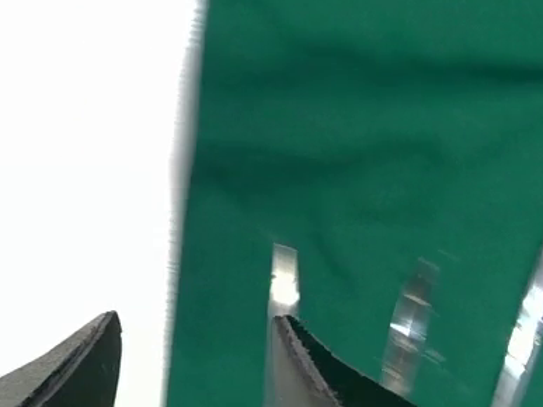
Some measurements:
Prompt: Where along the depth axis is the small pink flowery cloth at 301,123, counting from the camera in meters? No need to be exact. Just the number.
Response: Small pink flowery cloth not visible.

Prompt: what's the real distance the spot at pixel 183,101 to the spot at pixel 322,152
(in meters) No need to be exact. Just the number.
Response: 0.07

